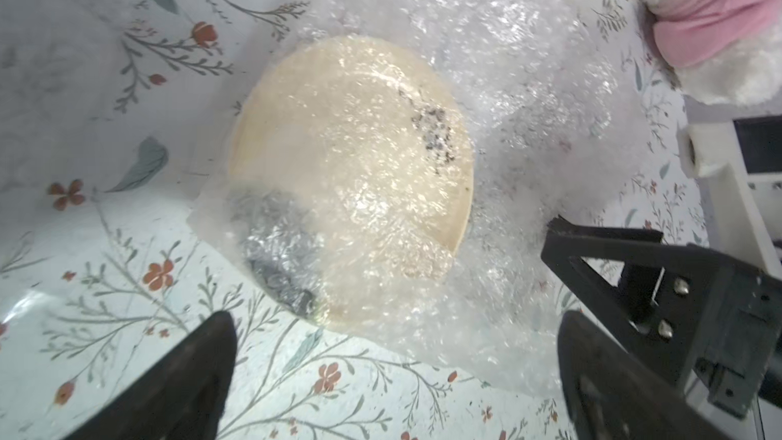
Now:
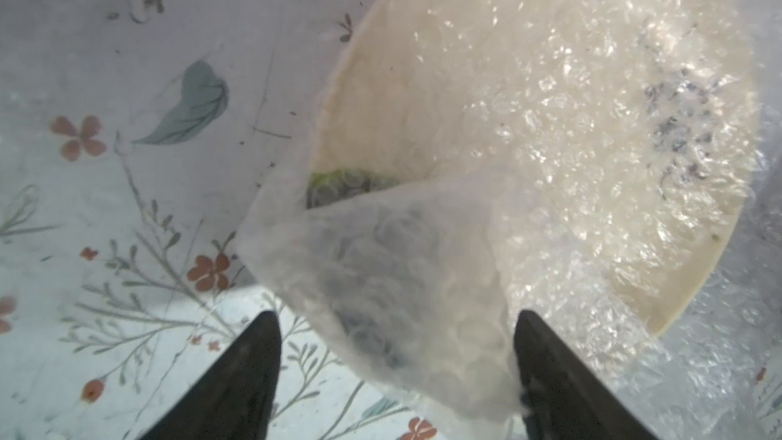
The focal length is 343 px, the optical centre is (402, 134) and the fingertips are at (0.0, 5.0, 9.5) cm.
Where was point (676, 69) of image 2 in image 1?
[420, 105]
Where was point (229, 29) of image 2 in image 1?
[167, 117]
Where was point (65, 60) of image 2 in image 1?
[62, 148]
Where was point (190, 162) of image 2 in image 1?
[144, 199]
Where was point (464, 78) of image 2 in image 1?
[306, 122]
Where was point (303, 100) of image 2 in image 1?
[216, 150]
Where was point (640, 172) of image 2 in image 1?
[418, 161]
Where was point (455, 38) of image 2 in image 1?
[296, 103]
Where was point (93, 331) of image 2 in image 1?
[68, 338]
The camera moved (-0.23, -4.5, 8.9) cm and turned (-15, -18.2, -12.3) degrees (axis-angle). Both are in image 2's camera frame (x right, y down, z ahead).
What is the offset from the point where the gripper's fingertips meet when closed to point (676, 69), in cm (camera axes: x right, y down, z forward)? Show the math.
In image 1: (420, 105)
Lens distortion: small
Without the rotation = (420, 105) rotated by (15, 18.2, 12.3) degrees = (557, 22)
Shift in x = 557 - 676 = -119 px
Pixels from centre = 557 - 402 = 155 px
Depth = (focal length * move right - pixels from centre * move ahead) / shift = (343 * (-0.23) - 155 * 8.9) / (-119) = (-78.89 - 1379.5) / (-119) = -1458.39 / (-119) = 12.3 cm
Right of the camera ≈ 9.9 cm
Down from the camera ≈ -2.2 cm
Offset = (right, down, depth) - fingertips = (9.9, -2.2, 12.3) - (0.0, 5.0, 9.5) = (9.9, -7.2, 2.8) cm
If I closed now, would that point be between the fingertips? no
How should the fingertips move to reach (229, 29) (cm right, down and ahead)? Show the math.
In image 1: (167, 117)
Lens distortion: small
Without the rotation = (167, 117) rotated by (15, 18.2, 12.3) degrees = (310, -3)
Shift in x = 310 - 229 = 81 px
Pixels from centre = 310 - 402 = -92 px
Depth = (focal length * move right - pixels from centre * move ahead) / shift = (343 * (-0.23) - (-92) * 8.9) / 81 = (-78.89 - (-818.8)) / 81 = 739.91 / 81 = 9.1 cm
Right of the camera ≈ -4.6 cm
Down from the camera ≈ -2.6 cm
Offset = (right, down, depth) - fingertips = (-4.6, -2.6, 9.1) - (0.0, 5.0, 9.5) = (-4.6, -7.6, -0.4) cm
If I closed now, would that point be between the fingertips? no
